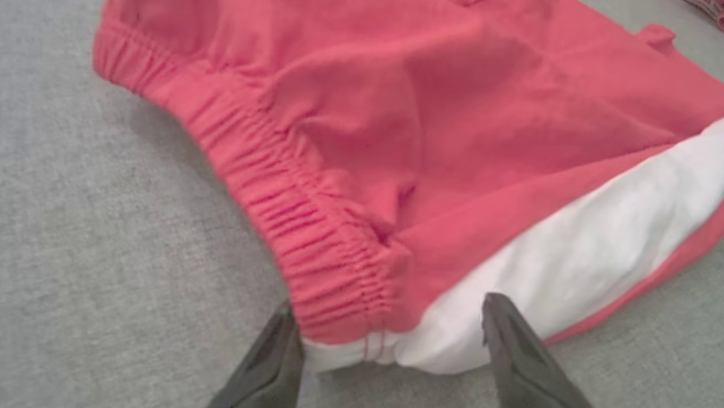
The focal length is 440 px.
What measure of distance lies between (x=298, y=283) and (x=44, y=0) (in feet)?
0.650

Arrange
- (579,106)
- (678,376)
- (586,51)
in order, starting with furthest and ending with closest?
(586,51)
(579,106)
(678,376)

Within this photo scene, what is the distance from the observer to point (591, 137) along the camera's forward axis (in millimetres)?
160

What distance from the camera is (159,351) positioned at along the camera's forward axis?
4.20 inches

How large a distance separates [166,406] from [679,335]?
160 millimetres

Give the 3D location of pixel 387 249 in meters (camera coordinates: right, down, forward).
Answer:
(0.006, 0.010, 0.099)

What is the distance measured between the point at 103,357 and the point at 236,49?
0.087 meters

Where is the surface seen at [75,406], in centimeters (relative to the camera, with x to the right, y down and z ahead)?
(-6.5, 4.5, 9.6)

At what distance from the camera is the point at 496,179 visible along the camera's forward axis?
0.146 meters

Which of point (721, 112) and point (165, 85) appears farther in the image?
point (721, 112)

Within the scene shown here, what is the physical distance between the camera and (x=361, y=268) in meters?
0.096

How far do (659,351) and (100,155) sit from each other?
0.191m

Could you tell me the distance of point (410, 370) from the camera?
0.372ft

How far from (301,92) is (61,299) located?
8.0cm

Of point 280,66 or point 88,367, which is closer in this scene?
point 88,367

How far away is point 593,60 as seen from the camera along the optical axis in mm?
207

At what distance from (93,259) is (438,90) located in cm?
11.0

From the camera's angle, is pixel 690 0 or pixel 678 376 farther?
pixel 690 0

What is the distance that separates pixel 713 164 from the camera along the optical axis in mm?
164

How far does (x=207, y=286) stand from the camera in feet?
0.393

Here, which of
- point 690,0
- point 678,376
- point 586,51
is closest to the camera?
point 678,376

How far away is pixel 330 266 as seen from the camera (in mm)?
97

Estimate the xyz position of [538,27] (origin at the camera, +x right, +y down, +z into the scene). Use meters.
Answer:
(0.080, -0.080, 0.206)
